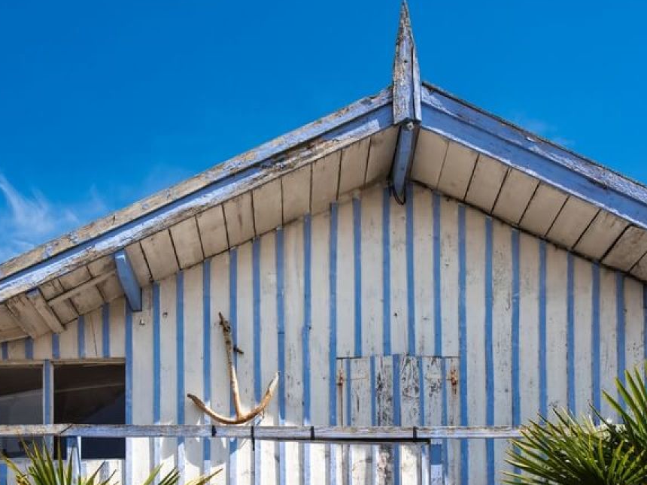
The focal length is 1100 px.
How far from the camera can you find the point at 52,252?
8.05 meters

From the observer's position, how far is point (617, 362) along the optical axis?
907cm

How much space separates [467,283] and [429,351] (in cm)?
65

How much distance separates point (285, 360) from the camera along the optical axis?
901 centimetres

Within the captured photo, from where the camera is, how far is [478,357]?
9.06 meters

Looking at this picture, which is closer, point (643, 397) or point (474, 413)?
point (643, 397)

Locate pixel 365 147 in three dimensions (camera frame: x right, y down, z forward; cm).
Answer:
(33, -75, 863)

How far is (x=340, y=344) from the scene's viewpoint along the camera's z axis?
9.07 metres

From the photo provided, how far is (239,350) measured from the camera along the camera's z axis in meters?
8.98

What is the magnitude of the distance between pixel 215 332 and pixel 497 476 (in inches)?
100

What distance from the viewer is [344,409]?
8968 millimetres

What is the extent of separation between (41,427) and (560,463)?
129 inches

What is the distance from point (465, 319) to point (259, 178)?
2.18 metres

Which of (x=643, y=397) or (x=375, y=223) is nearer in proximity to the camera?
(x=643, y=397)

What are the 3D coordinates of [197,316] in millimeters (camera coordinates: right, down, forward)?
(-1036, 612, 9040)

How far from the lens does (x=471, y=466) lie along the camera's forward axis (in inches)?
349

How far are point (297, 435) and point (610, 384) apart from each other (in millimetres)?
3131

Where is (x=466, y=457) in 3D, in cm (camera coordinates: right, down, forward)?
(115, 173, 886)

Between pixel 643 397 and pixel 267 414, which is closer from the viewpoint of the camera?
pixel 643 397

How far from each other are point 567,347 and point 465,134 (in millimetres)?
2028

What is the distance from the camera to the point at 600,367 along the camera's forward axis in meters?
9.06
